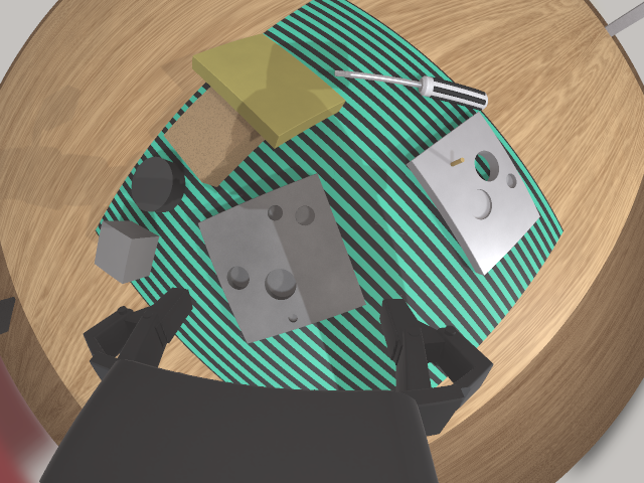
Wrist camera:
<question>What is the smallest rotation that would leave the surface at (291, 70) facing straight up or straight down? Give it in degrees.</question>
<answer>29°</answer>
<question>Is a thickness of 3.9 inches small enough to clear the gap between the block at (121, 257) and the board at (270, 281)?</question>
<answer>Nope</answer>
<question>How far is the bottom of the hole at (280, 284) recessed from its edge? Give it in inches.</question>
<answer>0.4 inches</answer>
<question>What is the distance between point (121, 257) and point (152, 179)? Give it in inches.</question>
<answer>3.1 inches</answer>
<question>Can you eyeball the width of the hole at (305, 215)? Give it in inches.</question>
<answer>0.6 inches</answer>
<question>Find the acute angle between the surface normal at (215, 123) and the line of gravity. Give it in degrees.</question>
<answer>0°</answer>
